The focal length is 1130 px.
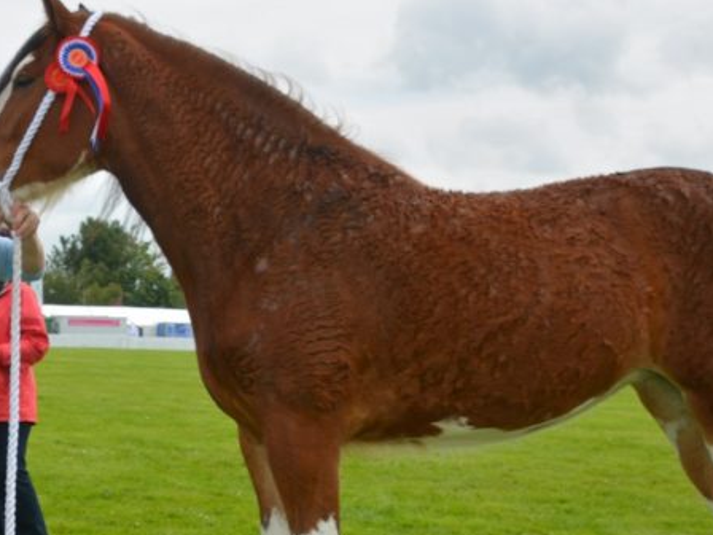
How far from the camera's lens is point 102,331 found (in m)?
50.5

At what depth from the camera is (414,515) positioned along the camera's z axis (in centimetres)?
993

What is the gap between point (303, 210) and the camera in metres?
4.65

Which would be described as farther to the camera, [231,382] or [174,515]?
[174,515]

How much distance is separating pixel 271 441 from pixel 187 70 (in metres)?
1.61

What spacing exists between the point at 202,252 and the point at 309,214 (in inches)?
18.3

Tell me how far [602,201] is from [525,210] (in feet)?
1.21

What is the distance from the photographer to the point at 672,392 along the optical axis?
213 inches

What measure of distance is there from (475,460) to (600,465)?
141 centimetres

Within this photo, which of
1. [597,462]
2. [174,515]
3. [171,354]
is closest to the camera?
[174,515]

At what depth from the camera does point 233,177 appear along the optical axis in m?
4.69

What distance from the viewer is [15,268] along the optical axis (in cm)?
463

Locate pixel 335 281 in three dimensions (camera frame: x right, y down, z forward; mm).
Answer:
(-89, 55, 4493)

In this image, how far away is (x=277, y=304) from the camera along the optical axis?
4460 millimetres

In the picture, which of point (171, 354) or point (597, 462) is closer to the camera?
point (597, 462)

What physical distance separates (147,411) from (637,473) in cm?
813

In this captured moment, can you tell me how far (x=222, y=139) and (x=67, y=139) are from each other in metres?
0.64

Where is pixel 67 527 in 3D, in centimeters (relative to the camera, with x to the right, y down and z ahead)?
(-236, 212, 890)

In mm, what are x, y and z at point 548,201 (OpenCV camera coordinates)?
(804, -273, 5036)

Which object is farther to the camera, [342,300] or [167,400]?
[167,400]

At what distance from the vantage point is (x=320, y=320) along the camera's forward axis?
442 cm

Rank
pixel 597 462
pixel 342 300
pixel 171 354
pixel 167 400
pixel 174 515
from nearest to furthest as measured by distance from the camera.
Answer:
pixel 342 300, pixel 174 515, pixel 597 462, pixel 167 400, pixel 171 354

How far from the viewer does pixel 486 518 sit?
9.98 m
